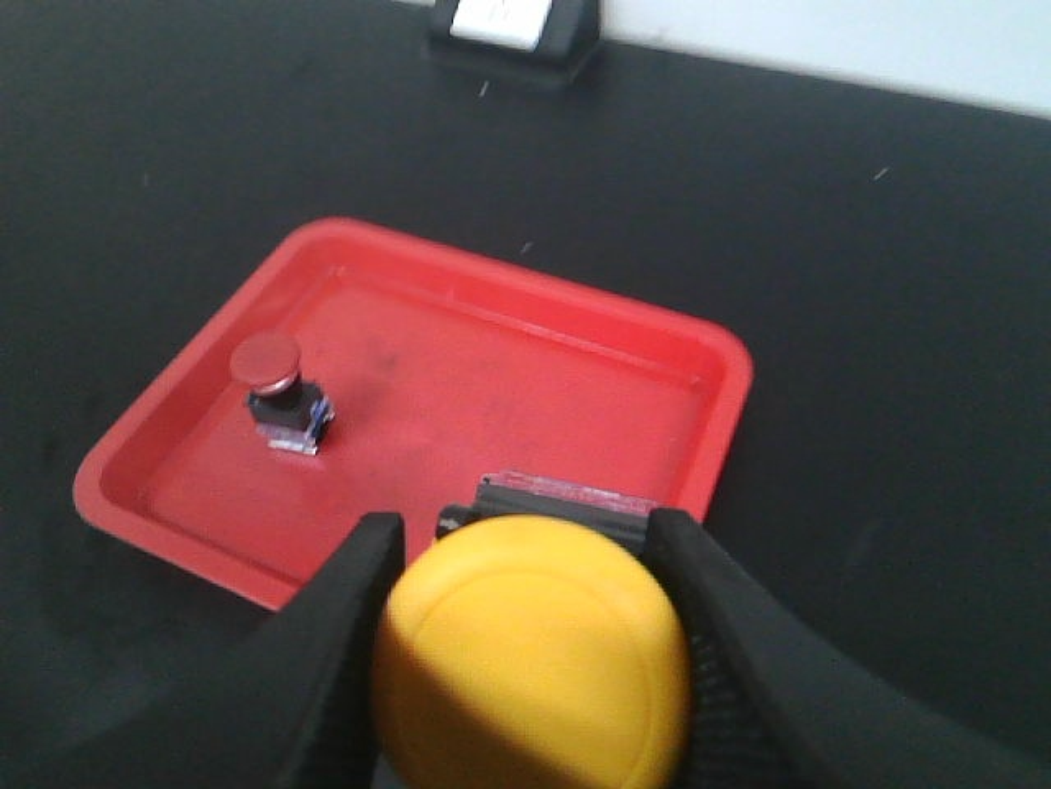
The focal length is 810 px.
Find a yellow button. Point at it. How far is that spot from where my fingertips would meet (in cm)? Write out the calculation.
Where the fingertips would meet: at (524, 571), depth ≈ 12.0 cm
Yellow button: at (531, 666), depth ≈ 9.5 cm
Forward = object depth - fingertip depth = 9.5 - 12.0 = -2.5 cm
Right of the fingertips ≈ 0.1 cm
Down from the fingertips ≈ 0.5 cm
Distance = sqrt(forward^2 + right^2 + down^2) = sqrt((-2.5)^2 + 0.1^2 + 0.5^2) = 2.6 cm
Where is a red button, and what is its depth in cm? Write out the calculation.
Location: (265, 362)
Edges: (230, 364), (298, 364)
Apparent span = 298 - 230 = 68 px
Real span ≈ 3.7 cm
Depth = focal length * real span / apparent span = 810 * 3.7 / 68 = 44.1 cm
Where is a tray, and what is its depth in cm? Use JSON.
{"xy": [465, 365], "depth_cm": 53.5}
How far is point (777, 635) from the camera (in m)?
0.084
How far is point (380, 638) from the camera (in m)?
0.098
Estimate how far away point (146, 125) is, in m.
0.735
